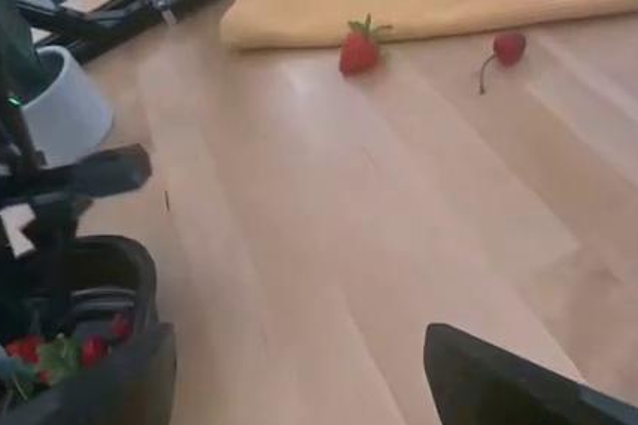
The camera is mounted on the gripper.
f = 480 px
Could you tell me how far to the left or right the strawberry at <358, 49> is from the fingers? Right 6.9 centimetres
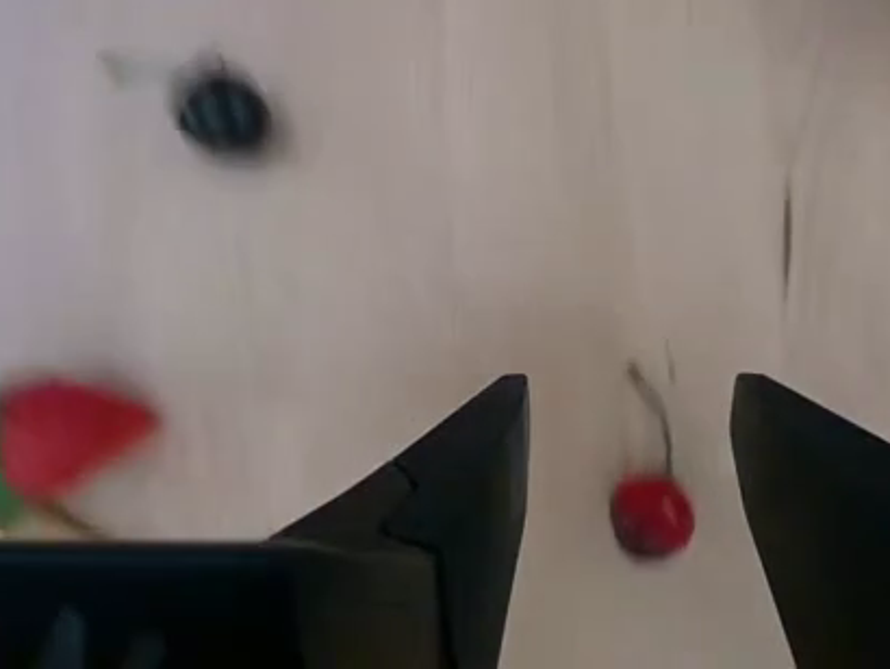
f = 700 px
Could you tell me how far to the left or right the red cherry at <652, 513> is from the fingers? Right 1.8 centimetres
